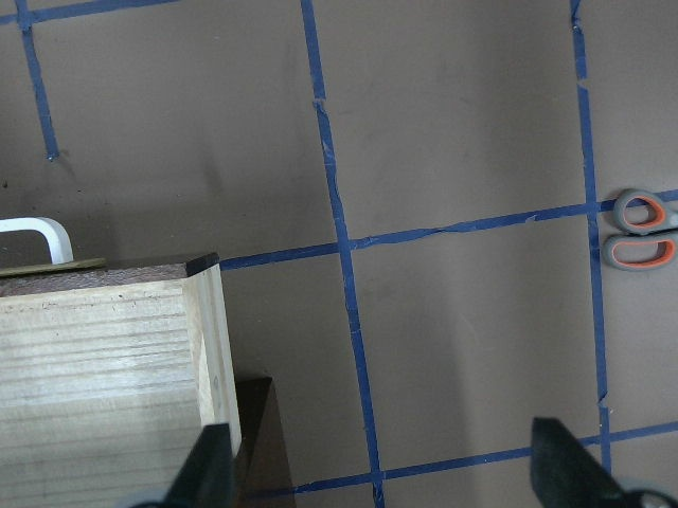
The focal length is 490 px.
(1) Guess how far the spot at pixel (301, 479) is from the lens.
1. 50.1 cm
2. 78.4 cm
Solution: 1.
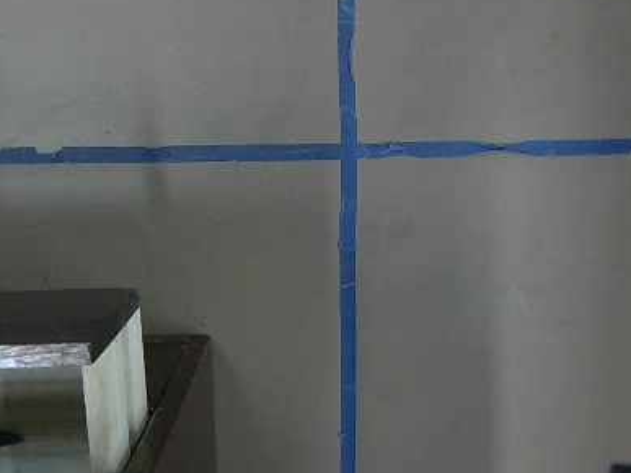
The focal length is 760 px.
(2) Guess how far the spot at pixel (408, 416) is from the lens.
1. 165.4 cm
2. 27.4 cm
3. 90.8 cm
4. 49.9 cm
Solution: 4.
